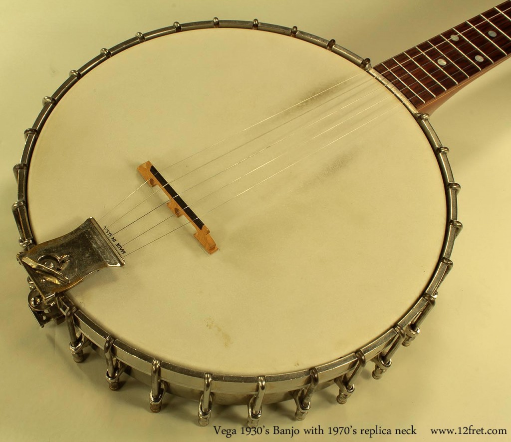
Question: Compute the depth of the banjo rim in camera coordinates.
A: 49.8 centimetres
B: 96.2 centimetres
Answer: A

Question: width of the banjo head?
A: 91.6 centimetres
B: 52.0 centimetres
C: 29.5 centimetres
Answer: C

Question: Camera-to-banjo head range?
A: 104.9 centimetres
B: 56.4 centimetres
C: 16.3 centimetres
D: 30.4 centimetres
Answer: B

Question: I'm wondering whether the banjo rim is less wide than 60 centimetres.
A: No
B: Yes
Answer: B

